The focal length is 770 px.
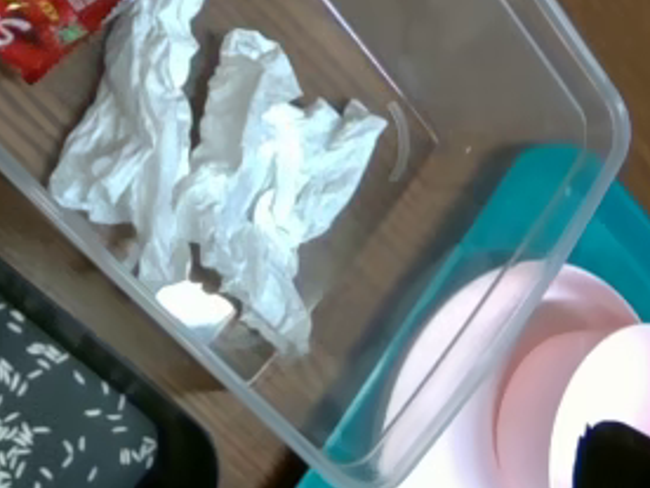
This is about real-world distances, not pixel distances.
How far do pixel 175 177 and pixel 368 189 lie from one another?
0.363ft

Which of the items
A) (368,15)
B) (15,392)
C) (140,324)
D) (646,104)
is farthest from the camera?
(646,104)

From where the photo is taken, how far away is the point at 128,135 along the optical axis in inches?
11.58

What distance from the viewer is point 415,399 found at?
29.6 cm

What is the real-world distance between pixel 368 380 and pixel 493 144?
127 mm

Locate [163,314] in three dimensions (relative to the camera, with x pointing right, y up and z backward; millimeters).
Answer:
(-53, -23, -249)

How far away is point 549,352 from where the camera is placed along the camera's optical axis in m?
0.394

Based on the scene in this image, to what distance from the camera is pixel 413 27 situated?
1.122 ft

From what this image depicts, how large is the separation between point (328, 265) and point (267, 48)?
0.107m

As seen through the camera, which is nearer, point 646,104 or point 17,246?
point 17,246

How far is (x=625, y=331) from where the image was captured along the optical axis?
0.383m

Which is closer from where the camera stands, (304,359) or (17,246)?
(17,246)

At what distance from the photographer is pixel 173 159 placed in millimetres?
292

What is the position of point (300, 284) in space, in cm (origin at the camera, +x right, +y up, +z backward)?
(-1.3, -1.8, -35.6)

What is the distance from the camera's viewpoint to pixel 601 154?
32.0 centimetres

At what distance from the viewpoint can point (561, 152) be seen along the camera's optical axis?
16.03 inches

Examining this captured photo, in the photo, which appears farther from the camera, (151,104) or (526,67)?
(526,67)

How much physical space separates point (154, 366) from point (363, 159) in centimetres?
13.1

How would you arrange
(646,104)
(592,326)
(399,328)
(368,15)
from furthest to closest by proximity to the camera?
(646,104) > (592,326) > (399,328) > (368,15)

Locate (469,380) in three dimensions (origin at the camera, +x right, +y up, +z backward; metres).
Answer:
(0.050, -0.048, -0.289)

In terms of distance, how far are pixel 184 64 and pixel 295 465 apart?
187 mm

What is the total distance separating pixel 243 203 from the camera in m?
0.314

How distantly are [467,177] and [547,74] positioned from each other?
0.092m
